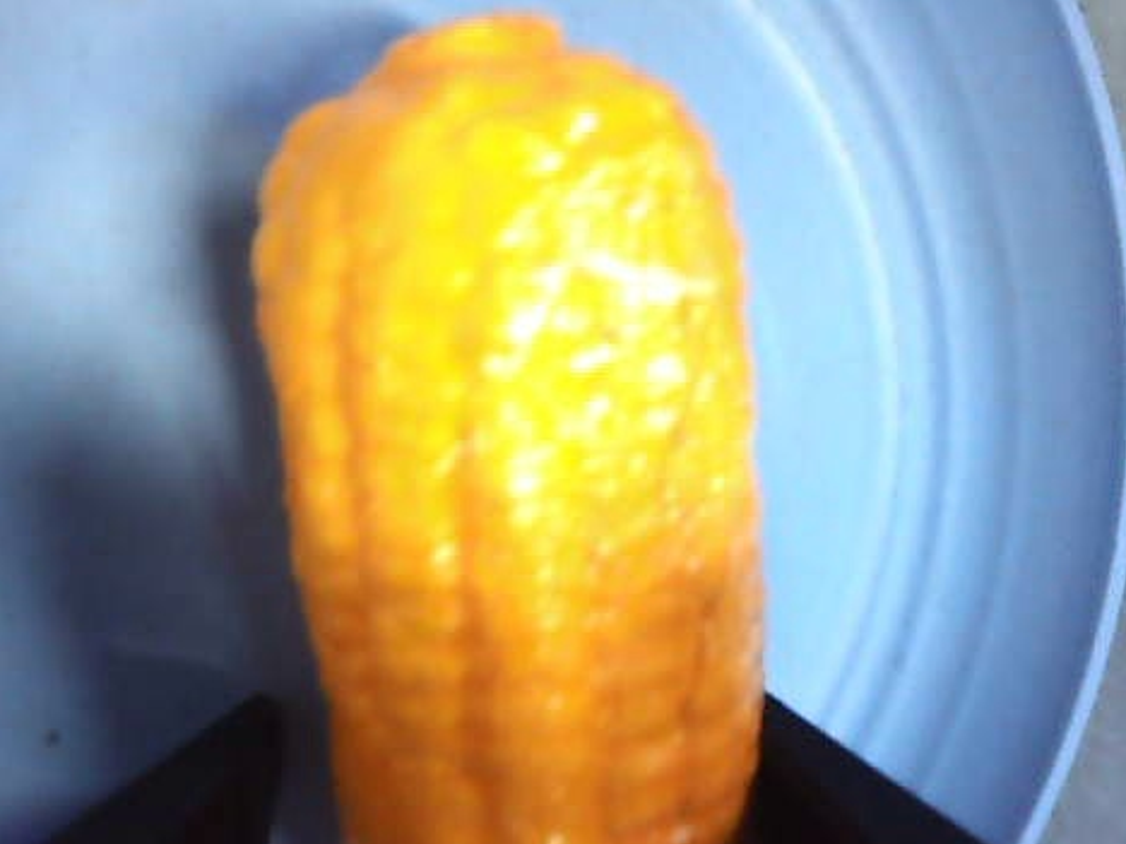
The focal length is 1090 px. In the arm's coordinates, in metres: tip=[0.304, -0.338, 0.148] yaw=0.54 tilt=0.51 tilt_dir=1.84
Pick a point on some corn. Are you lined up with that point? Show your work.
Corn: pixel (518, 530)
Going straight down, the gripper lands at: (520, 722)
Offset right in the image ≈ -0.006 m
Offset up in the image ≈ 0.019 m
Image right, in the arm's axes = (cos(yaw), sin(yaw)) = (cos(0.54), sin(0.54)) = (0.858, 0.514)
Image up, in the arm's axes = (-sin(yaw), cos(yaw)) = (-0.514, 0.858)
Move = offset right × image right + offset up × image up = -0.006 × (0.858, 0.514) + 0.019 × (-0.514, 0.858) = (-0.015, 0.013) m
New position = tip + move = (0.304, -0.338) + (-0.015, 0.013) = (0.289, -0.325) m
Distance to move = √((-0.015)² + 0.013²) = 0.01985 m
Lined up (within 0.02 m)? 0.01985 < 0.02, so yes
